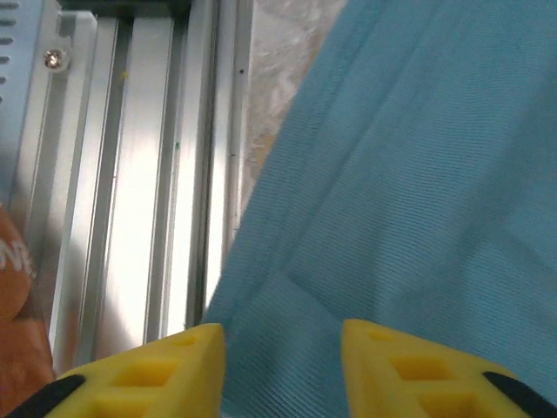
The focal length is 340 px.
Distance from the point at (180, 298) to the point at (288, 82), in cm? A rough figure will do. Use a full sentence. The Euclidean distance from the point at (288, 82) to the point at (180, 298) measures 12 centimeters.
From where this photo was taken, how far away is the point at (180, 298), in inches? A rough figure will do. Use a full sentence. The depth of the point at (180, 298) is 6 inches.
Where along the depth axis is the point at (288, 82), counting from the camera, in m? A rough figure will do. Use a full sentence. Looking through the camera, the point at (288, 82) is about 0.17 meters away.
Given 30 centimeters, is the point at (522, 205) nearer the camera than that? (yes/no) yes
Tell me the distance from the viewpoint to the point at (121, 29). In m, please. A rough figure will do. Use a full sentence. From the viewpoint of this photo, the point at (121, 29) is 0.18 meters away.
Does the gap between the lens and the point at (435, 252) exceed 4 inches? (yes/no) yes
